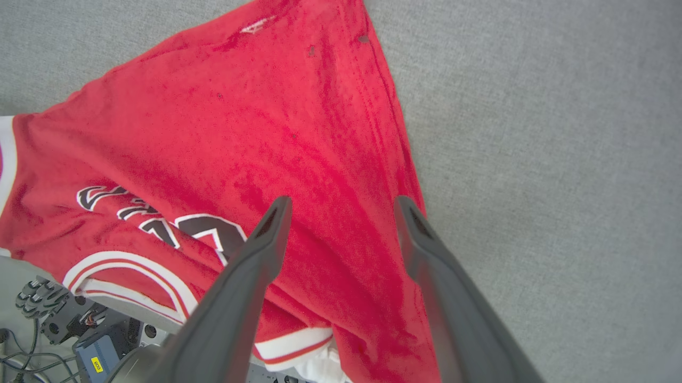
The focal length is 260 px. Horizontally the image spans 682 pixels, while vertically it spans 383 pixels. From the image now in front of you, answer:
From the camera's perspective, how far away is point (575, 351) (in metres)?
0.211

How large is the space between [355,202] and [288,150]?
0.205 ft

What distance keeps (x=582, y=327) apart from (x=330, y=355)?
0.694 ft

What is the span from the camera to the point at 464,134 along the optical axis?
0.188 m

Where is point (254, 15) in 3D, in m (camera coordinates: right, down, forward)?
(-0.060, -0.123, 0.181)

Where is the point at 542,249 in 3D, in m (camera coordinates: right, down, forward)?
(0.157, 0.047, 0.197)

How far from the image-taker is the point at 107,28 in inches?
7.59

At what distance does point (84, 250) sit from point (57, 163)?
7.6cm

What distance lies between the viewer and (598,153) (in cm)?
18.6

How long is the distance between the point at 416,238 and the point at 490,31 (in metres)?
0.181

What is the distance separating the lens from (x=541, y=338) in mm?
210

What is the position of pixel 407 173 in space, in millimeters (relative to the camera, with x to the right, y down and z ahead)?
(50, -11, 191)

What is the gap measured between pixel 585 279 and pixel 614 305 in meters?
0.040

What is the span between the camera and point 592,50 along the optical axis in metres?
0.180

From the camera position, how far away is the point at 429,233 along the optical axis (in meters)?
0.087

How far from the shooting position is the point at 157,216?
17.8cm

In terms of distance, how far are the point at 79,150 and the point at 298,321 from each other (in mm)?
206

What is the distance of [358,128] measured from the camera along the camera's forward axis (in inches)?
7.41
